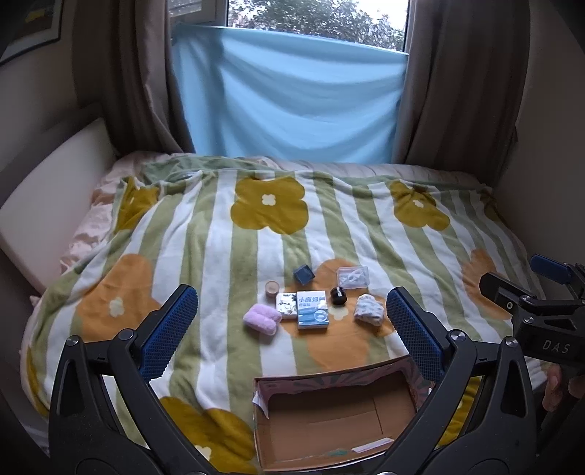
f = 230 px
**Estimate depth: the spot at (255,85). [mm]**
685

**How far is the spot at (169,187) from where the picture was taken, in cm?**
68.9

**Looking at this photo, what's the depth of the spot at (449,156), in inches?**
33.0

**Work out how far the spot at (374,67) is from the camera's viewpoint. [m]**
0.635

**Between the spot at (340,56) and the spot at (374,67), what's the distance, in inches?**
5.4

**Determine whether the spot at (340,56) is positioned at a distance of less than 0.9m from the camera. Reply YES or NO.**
YES.

